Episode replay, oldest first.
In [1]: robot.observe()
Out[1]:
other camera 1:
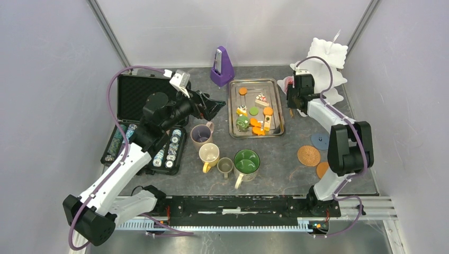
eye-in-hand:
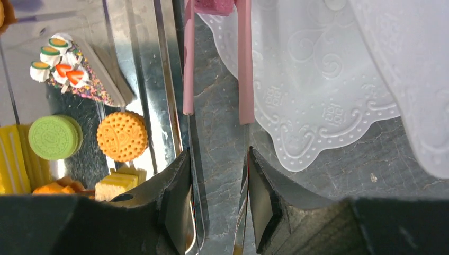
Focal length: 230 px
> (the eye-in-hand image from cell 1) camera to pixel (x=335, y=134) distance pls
Close to 21.5cm.
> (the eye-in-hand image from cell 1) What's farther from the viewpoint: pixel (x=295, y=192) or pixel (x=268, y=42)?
That would be pixel (x=268, y=42).
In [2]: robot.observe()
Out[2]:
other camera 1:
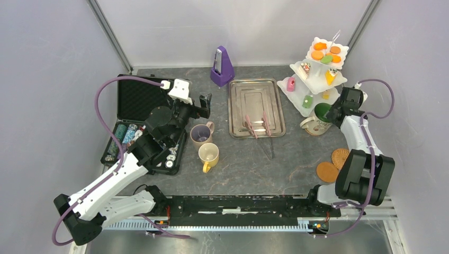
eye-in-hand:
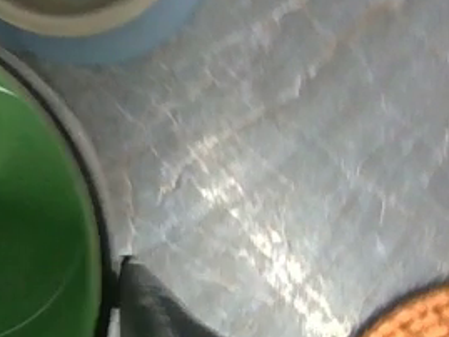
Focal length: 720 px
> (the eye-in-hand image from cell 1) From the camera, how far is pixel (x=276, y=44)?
I'd say 21.7cm.
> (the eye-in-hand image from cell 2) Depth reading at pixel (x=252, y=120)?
Depth: 24.6cm.
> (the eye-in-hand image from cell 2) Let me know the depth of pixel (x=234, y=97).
That's 24.5cm.
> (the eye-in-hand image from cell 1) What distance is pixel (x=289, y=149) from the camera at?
Close to 21.4cm.
